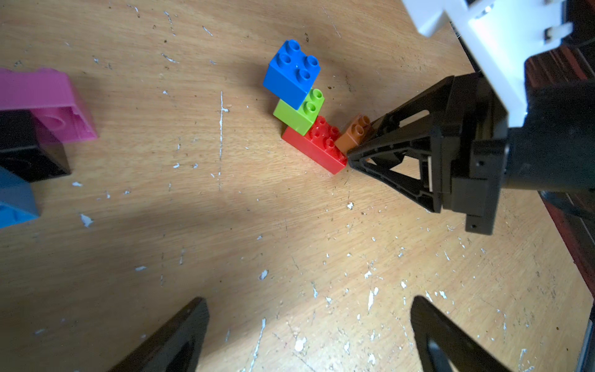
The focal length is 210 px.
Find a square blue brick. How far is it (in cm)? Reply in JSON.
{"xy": [294, 70], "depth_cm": 14.9}
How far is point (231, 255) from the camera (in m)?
0.15
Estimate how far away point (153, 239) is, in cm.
13.0
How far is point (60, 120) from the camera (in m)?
0.11
